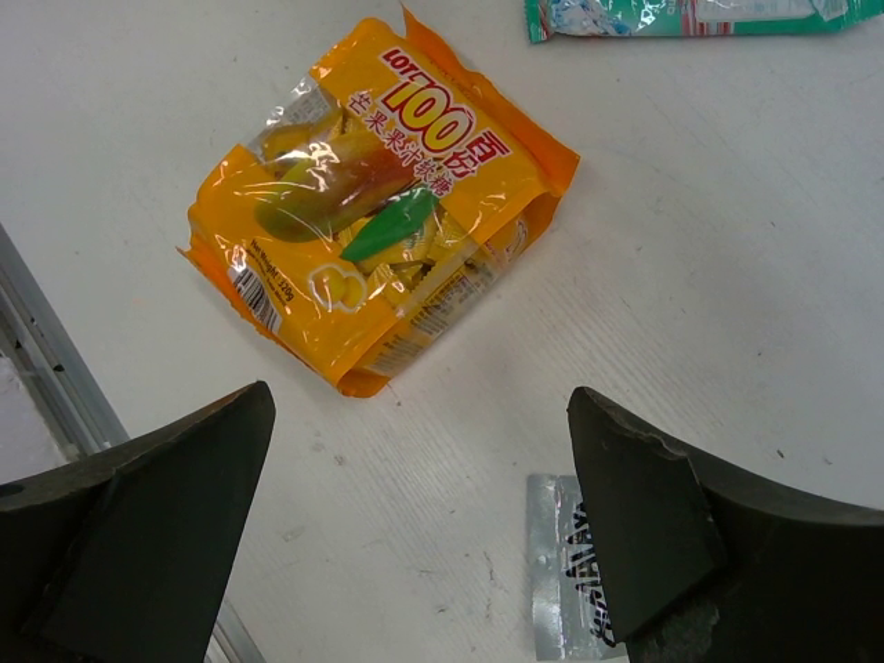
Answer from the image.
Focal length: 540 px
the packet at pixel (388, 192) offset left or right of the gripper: Left: 2.0 centimetres.
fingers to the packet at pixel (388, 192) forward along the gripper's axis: 13.7 centimetres.
